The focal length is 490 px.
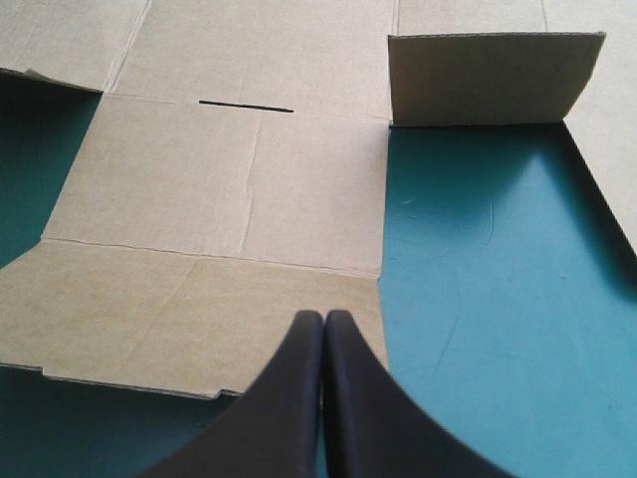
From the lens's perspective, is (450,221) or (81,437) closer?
(81,437)

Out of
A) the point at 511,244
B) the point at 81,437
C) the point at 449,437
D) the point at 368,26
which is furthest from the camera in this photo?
the point at 368,26

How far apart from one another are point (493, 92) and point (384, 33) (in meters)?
0.10

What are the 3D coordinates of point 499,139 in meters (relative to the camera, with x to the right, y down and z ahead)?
(0.111, -0.046, 0.302)

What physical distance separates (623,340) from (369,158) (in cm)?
16.1

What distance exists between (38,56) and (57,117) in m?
0.05

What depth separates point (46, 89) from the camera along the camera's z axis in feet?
1.00

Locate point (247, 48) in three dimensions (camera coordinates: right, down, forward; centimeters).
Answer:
(-4.6, -11.1, 32.8)

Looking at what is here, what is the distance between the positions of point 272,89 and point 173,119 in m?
0.06

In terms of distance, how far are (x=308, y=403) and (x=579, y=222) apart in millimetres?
249

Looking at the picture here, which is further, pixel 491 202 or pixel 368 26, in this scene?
pixel 368 26

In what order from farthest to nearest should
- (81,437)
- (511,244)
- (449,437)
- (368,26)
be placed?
1. (368,26)
2. (511,244)
3. (81,437)
4. (449,437)

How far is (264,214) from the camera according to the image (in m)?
0.27

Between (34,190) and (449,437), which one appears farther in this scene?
(34,190)

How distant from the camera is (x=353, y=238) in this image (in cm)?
26.6

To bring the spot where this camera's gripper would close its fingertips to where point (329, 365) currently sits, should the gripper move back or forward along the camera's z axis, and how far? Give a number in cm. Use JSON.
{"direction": "back", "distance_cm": 2.7}

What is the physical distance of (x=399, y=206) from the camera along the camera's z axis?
0.28 metres

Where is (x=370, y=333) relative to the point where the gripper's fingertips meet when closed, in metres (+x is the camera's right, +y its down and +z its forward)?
(0.024, 0.024, 0.114)

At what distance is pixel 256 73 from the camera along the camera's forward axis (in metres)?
0.32

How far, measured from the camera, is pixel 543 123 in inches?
12.12

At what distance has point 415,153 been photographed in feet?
0.97

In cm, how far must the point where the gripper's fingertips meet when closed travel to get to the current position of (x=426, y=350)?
13.3

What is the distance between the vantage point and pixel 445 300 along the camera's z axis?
25.3 centimetres

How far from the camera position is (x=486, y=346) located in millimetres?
243

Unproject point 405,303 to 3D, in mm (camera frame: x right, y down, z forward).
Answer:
(45, 44, 251)

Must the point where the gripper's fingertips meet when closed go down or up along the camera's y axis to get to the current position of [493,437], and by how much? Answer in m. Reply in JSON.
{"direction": "down", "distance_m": 0.068}

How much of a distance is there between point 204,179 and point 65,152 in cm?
8.1
